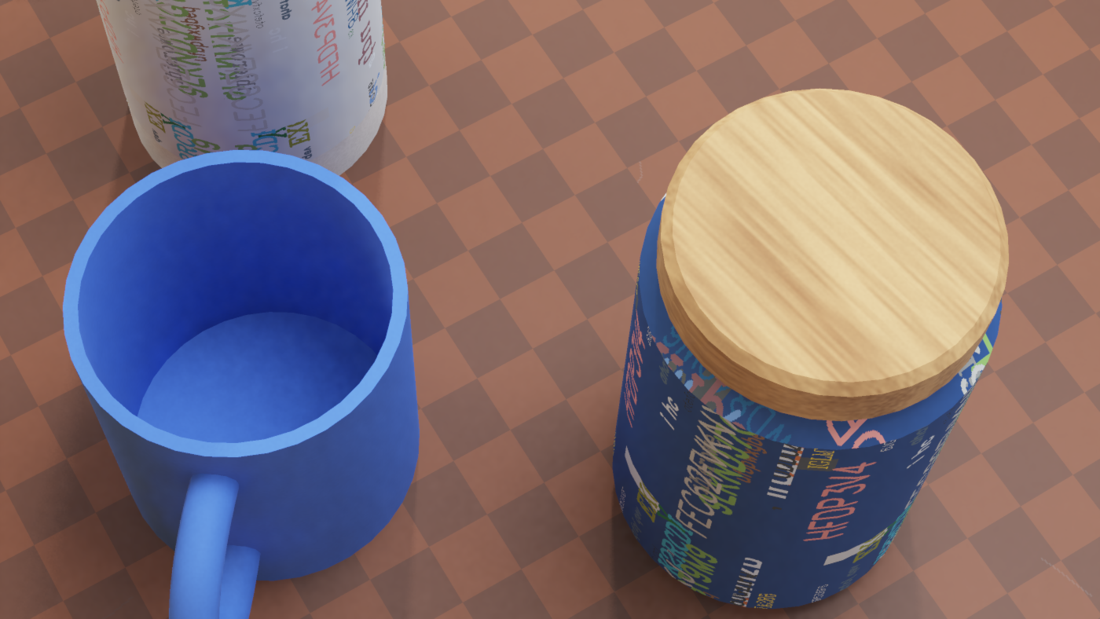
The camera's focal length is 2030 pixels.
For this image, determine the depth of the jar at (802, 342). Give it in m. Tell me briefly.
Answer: The camera sees the jar at (802, 342) at a depth of 0.363 m.
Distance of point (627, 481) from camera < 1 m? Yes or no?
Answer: Yes
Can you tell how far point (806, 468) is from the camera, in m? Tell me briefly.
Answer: Measured from the camera, point (806, 468) is 0.385 m away.
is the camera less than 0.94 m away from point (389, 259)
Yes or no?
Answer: Yes
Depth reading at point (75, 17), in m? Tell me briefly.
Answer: The estimated depth of point (75, 17) from the camera is 0.534 m.
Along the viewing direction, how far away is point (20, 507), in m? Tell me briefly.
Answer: The distance between the lens and point (20, 507) is 0.474 m.
